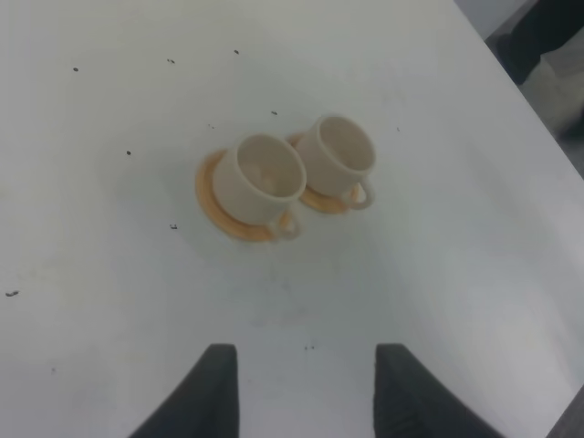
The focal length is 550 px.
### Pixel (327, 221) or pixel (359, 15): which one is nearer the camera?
pixel (327, 221)

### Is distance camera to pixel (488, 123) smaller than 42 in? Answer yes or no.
yes

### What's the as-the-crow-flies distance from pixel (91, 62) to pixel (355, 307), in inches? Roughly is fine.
9 in

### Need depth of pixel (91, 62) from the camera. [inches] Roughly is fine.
14 in

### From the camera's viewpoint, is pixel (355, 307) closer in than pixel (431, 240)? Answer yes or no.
yes

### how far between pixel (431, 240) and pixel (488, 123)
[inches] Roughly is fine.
7 in

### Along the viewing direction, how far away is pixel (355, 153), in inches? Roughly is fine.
16 in

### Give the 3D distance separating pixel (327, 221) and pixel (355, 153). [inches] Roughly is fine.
2 in

